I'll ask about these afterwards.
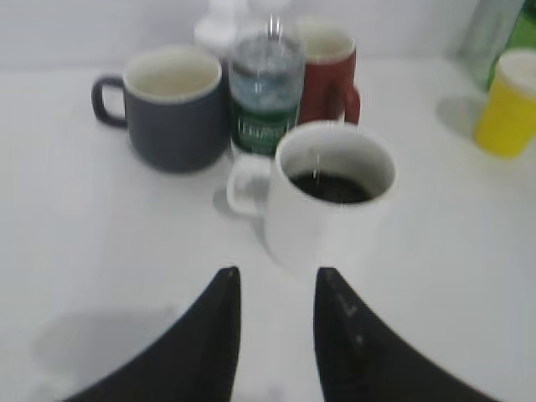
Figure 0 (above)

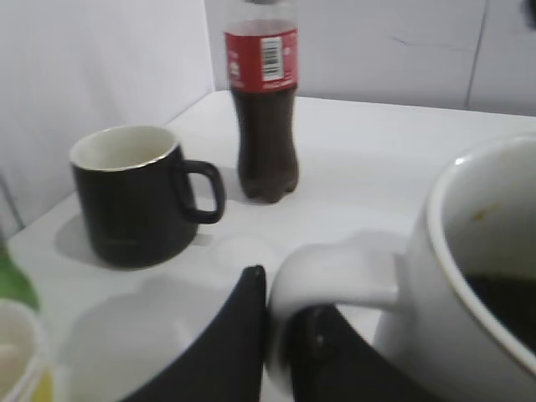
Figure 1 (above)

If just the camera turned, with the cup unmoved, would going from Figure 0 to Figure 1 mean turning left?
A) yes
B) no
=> B
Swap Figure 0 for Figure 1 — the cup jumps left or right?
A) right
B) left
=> B
